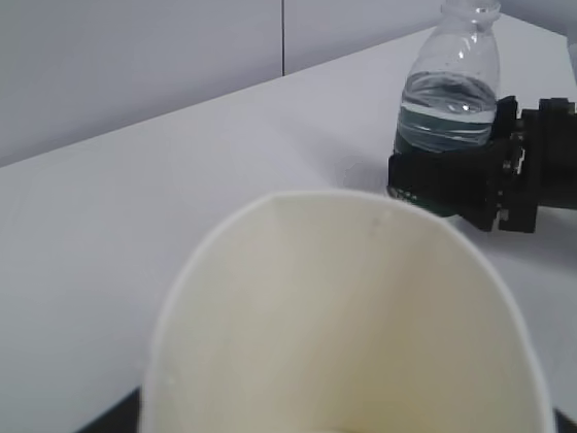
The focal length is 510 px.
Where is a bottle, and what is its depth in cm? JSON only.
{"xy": [449, 93], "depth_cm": 29.3}
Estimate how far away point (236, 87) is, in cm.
54.2
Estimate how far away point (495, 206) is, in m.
0.314
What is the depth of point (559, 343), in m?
0.309
